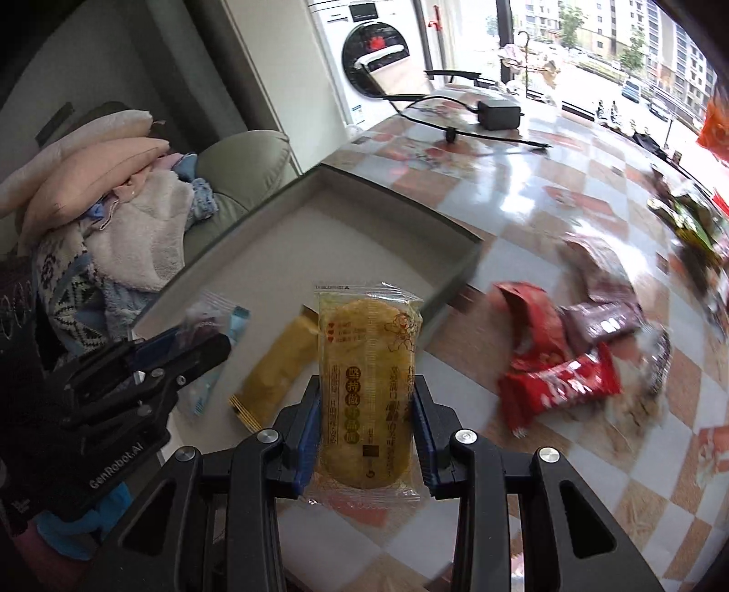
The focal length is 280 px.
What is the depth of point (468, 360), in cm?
18.1
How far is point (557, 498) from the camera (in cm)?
4.7
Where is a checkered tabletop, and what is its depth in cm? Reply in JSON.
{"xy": [569, 191], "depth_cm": 23.7}
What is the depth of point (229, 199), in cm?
54.9
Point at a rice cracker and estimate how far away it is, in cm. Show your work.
Pixel: (365, 386)
Endpoints: (321, 387), (412, 385)
Size in the image = √((412 - 321)² + (387 - 385)²) = 91 px
Real size ≈ 3.5 cm
Depth = focal length × real size / size in the image = 280 × 3.5 / 91 = 10.8 cm
